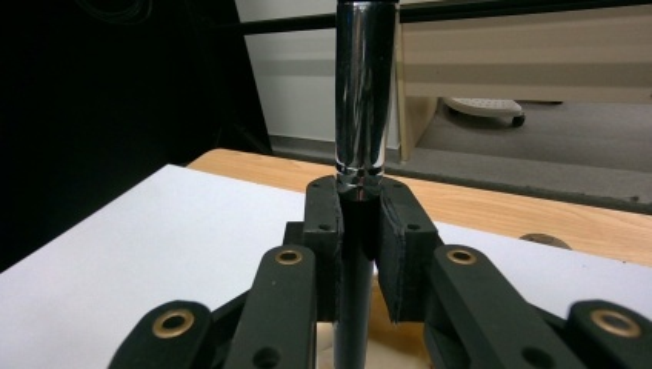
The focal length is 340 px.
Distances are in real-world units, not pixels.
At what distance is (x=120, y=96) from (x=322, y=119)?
829 mm

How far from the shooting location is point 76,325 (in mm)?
317

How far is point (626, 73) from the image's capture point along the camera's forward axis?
41.42 inches

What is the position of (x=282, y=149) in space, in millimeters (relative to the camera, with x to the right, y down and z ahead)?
(-229, -184, 1786)

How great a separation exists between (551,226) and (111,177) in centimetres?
134.8

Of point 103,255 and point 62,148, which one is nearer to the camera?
point 103,255

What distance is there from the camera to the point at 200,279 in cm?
34.1

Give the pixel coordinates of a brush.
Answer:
(362, 99)

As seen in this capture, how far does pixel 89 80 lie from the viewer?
3.650ft

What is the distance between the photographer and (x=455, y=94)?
1.332m

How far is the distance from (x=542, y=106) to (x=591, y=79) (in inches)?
31.12

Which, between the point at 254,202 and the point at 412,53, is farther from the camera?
the point at 412,53

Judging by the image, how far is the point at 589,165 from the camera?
1369 mm

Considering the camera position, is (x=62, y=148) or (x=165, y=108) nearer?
(x=62, y=148)

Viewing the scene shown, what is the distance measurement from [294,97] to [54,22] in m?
0.898

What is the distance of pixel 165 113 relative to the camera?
1.348 meters

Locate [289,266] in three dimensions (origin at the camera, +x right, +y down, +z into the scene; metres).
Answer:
(-0.007, 0.016, 0.067)

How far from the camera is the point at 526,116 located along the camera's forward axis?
177.3 centimetres
